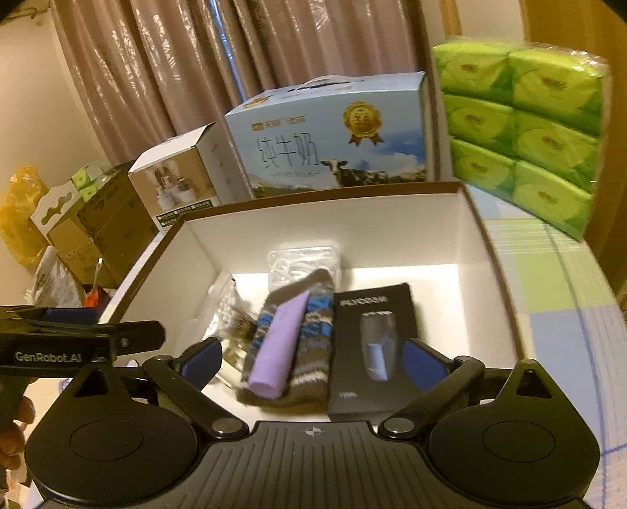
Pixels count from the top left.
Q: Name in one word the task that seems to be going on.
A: Sorting
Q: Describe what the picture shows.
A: A black gripper is held in front of an open white bin containing a purple tube, a knitted item and a black box, with a blue milk carton, a white box and green tissue packs around it.
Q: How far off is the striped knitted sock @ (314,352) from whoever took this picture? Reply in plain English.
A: It's 23.6cm away.
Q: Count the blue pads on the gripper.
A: Two blue pads
